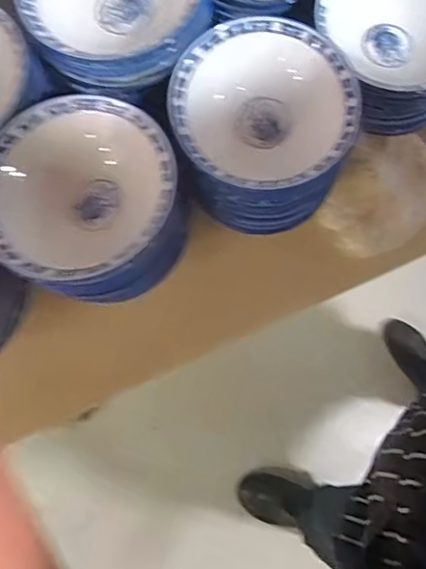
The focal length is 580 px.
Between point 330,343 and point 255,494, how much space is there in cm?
40.0

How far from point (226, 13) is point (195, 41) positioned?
130 mm

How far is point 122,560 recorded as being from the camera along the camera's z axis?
1.472m

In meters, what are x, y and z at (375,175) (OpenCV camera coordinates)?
(0.220, -0.149, 0.759)

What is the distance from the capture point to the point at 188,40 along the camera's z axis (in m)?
0.605

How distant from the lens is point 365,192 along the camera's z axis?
0.765m

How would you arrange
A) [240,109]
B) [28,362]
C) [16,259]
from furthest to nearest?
[28,362], [240,109], [16,259]

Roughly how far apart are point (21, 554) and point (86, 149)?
0.413 metres

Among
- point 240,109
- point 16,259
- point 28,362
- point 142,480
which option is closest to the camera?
point 16,259

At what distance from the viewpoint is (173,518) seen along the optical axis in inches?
60.00

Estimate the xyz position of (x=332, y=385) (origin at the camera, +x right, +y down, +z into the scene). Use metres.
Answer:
(0.312, 0.248, 1.546)

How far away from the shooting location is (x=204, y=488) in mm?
1536

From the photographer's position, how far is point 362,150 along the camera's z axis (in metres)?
0.759

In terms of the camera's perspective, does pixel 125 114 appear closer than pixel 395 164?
Yes

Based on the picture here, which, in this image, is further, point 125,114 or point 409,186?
point 409,186

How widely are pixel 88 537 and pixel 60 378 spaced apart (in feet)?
2.851

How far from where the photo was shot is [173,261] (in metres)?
0.730

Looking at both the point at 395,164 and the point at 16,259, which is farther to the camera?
the point at 395,164

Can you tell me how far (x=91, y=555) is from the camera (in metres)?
1.459

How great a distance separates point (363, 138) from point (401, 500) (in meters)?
0.435

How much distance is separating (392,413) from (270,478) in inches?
13.53

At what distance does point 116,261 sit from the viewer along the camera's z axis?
56.2 centimetres

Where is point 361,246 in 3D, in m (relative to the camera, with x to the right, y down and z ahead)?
(0.203, -0.054, 0.779)
